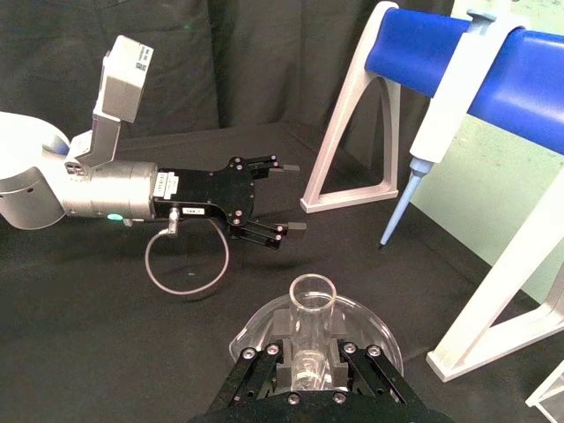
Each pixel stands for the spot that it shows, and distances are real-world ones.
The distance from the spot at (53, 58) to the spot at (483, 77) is 26 in.
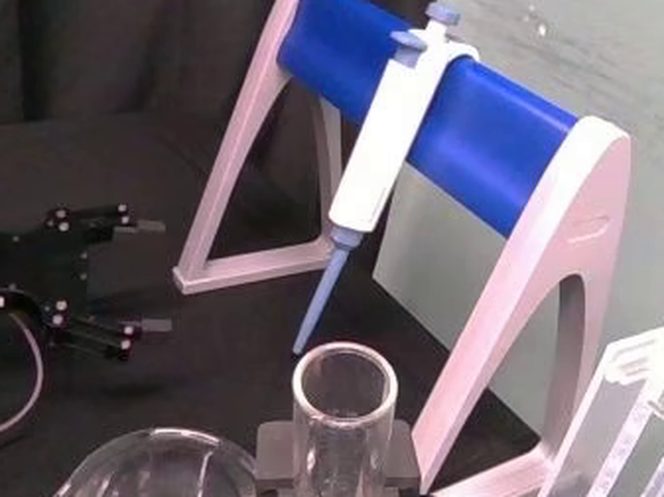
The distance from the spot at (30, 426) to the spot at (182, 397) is 4 in.
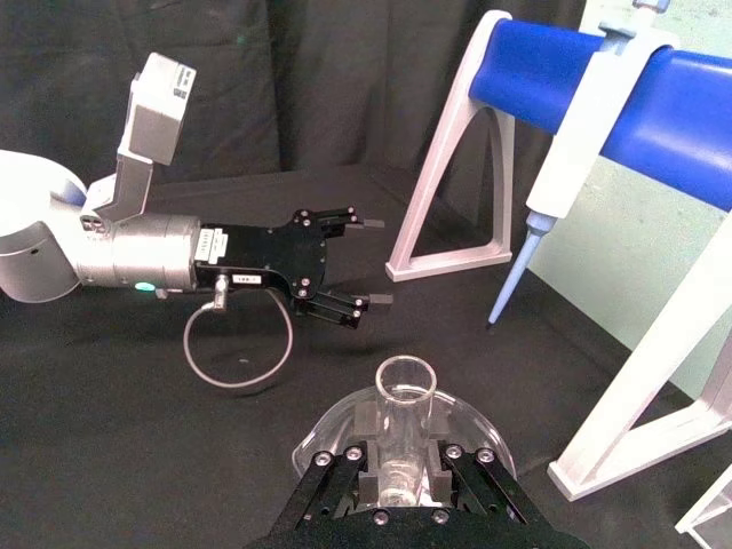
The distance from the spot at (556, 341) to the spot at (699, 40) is 19 in.
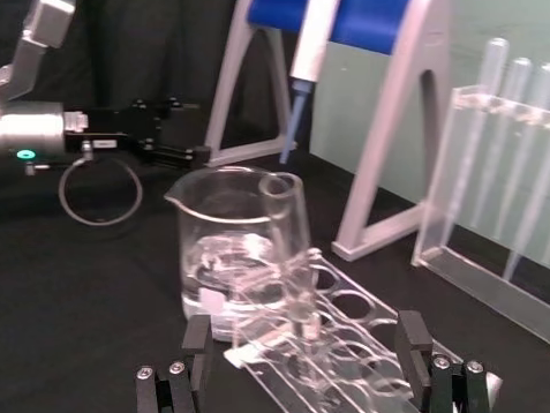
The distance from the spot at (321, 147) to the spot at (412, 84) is 28 in.
